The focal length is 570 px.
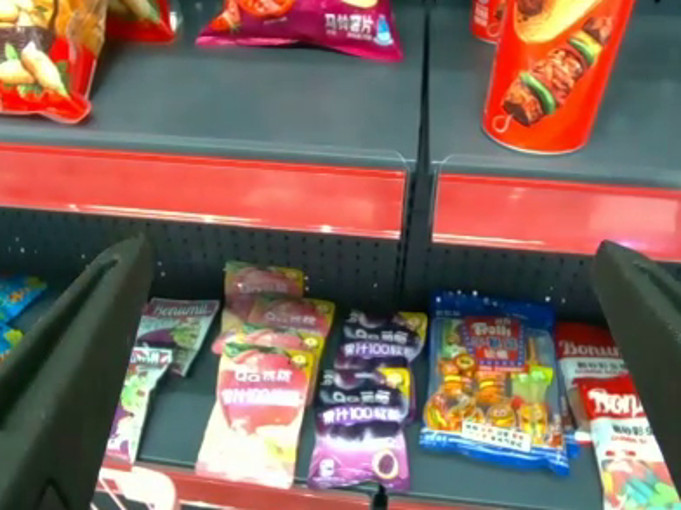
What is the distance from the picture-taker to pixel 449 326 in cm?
73.1

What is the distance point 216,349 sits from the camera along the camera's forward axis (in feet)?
2.351

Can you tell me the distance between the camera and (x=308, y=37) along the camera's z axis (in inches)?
18.11

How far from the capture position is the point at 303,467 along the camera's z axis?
0.617 metres

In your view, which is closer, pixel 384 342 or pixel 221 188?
pixel 221 188

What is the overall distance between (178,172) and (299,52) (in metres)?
0.184

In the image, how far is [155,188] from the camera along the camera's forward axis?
1.125 ft

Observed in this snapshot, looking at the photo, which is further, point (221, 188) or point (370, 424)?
point (370, 424)

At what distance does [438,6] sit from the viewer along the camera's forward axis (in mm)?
551

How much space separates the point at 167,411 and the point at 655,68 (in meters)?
0.609

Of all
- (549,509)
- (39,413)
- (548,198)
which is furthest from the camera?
(549,509)

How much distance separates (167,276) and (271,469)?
358 mm

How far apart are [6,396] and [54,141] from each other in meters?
0.313

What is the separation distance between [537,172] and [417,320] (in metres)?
0.465

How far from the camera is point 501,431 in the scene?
0.622m

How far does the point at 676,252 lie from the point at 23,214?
0.782 meters

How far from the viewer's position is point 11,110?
370 millimetres

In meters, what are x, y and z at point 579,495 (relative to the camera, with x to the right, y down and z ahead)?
(0.260, 0.263, 0.600)

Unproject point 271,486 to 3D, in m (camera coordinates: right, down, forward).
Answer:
(-0.076, 0.256, 0.604)

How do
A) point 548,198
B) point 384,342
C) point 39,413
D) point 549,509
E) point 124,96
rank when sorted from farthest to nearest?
point 384,342 > point 549,509 > point 124,96 > point 548,198 > point 39,413

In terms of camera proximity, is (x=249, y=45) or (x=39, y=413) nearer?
(x=39, y=413)

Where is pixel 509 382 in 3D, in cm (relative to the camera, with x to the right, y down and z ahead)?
(20.3, 15.5, 66.9)

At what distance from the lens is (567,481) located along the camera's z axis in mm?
610
